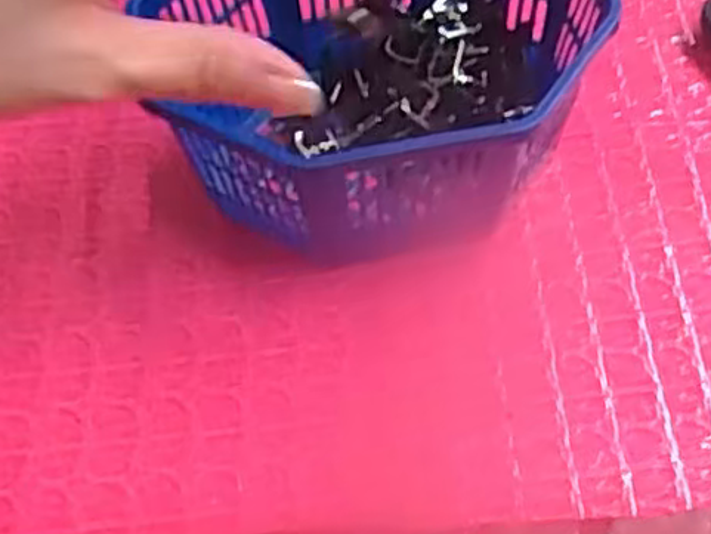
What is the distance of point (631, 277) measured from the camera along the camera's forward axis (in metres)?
0.34

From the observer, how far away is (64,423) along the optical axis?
0.33m

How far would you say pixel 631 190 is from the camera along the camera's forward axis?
36.3 centimetres

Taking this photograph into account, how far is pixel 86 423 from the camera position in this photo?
0.33 m

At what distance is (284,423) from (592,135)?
158 mm

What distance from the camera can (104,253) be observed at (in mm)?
367

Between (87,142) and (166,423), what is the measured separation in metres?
0.12

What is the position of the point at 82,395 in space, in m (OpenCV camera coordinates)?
(-0.087, 0.041, 0.338)

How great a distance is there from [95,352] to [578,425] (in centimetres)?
16.1

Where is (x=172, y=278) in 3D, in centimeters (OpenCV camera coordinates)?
(-6.3, 0.4, 36.0)

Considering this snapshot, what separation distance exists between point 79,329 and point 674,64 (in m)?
0.25

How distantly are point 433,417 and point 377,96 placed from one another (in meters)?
0.12

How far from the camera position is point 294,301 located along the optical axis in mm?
350

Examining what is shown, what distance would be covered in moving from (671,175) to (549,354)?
8.9 centimetres

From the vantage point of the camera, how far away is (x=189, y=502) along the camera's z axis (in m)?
0.31

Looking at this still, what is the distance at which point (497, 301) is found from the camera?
0.34 m

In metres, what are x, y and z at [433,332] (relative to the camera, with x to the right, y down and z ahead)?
(0.027, 0.022, 0.341)

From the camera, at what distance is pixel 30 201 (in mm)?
383
